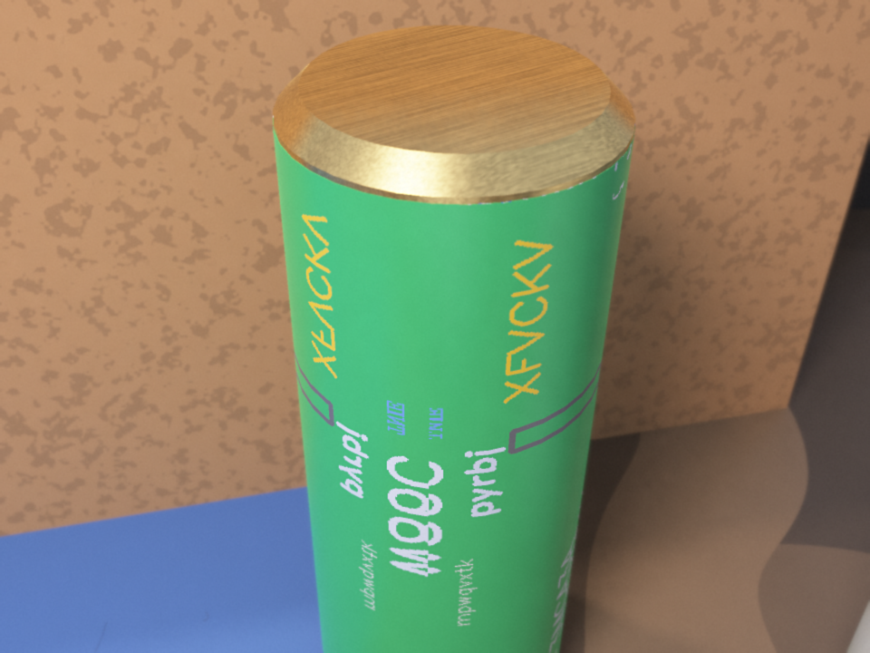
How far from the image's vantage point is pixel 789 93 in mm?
224

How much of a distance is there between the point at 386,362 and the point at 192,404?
10.7 centimetres

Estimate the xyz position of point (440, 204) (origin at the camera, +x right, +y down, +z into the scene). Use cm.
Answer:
(0.1, -1.5, 12.6)

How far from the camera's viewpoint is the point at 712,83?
21.8cm

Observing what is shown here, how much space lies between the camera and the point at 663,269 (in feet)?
0.81

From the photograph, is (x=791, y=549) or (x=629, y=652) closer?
(x=629, y=652)

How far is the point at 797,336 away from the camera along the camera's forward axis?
272mm

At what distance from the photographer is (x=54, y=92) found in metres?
0.18

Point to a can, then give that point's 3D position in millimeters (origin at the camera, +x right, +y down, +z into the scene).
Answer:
[449,326], at (2, 0, 137)

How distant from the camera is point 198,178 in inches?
7.97

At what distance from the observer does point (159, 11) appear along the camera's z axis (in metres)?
0.18

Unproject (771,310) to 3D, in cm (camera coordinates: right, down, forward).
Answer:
(9.0, -0.4, 26.4)

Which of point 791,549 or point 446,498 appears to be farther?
point 791,549

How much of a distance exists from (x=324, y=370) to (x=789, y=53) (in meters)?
0.13

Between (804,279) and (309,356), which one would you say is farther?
(804,279)

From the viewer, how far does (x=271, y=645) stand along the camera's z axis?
0.22 m

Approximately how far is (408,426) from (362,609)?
1.99 inches

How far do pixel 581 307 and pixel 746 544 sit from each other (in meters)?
0.13
